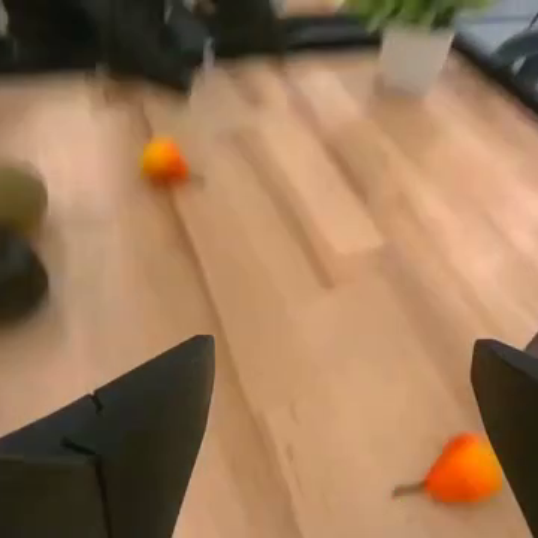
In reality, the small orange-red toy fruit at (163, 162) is 3.1 cm wide.
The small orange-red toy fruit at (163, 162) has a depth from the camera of 36.4 cm.
